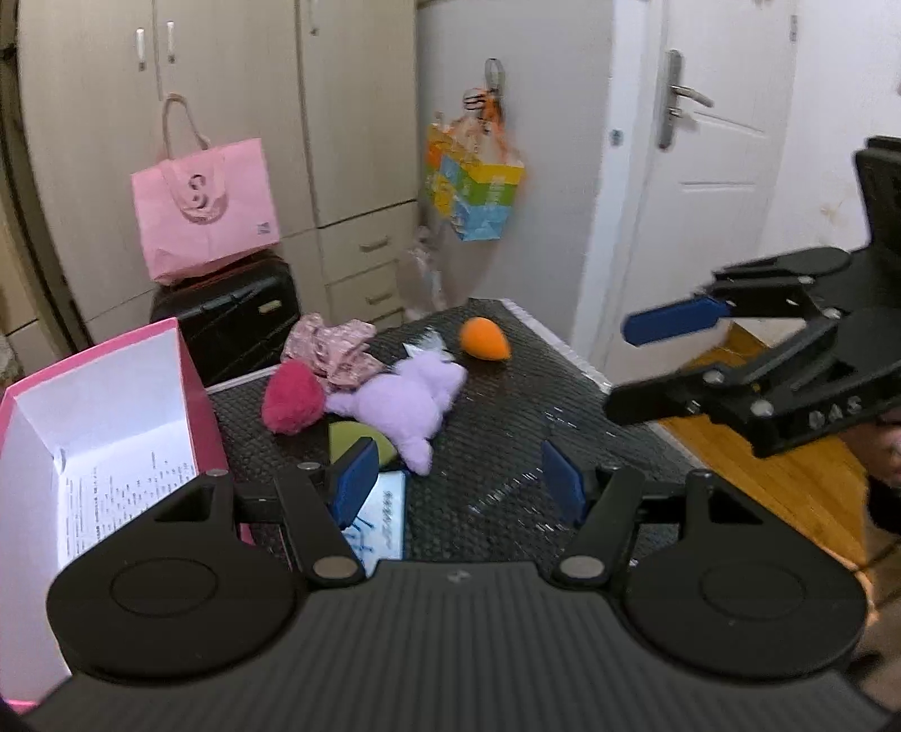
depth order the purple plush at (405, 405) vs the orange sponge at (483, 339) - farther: orange sponge
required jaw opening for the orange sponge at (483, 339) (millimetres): 46
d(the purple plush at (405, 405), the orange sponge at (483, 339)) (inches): 4.7
